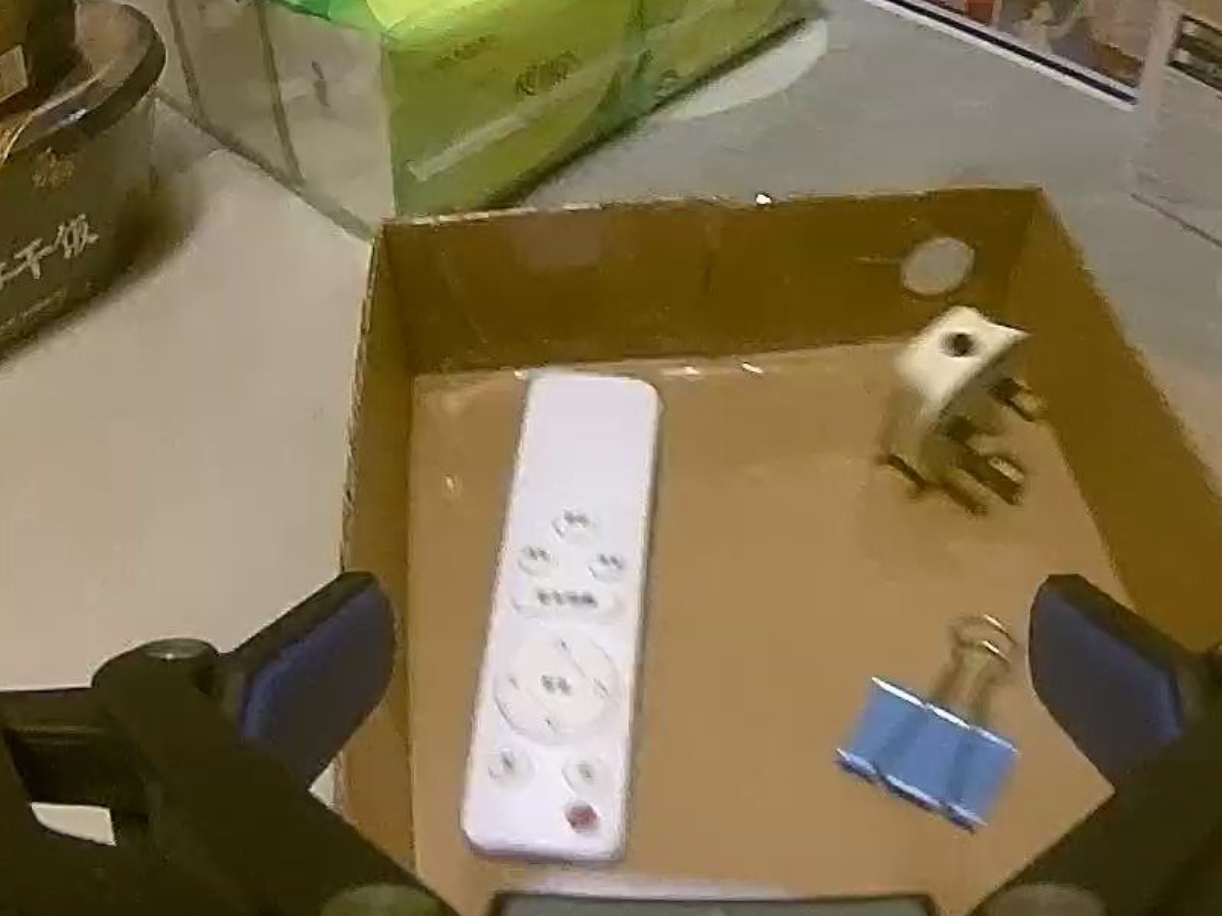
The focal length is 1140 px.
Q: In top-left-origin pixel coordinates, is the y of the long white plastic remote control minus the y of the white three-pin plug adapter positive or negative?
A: Positive.
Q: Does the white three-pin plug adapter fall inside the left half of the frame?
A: No.
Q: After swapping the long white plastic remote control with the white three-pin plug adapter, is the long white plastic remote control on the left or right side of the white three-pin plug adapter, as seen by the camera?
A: Right.
